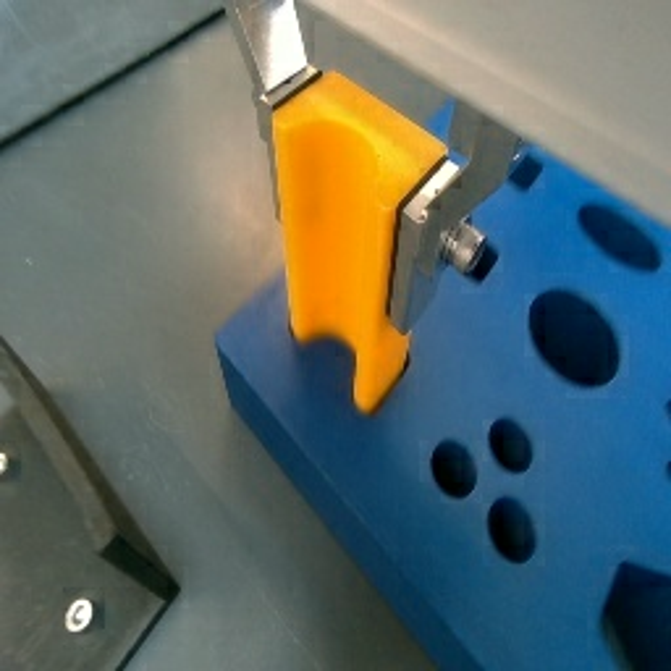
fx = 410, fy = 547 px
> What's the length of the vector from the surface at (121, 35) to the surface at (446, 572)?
Approximately 40.6cm.
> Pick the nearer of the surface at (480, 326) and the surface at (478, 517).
The surface at (478, 517).
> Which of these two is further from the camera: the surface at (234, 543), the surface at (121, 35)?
The surface at (121, 35).
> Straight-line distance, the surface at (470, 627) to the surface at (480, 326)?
Approximately 9.9cm.
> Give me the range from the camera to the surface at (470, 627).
Approximately 14.3cm.
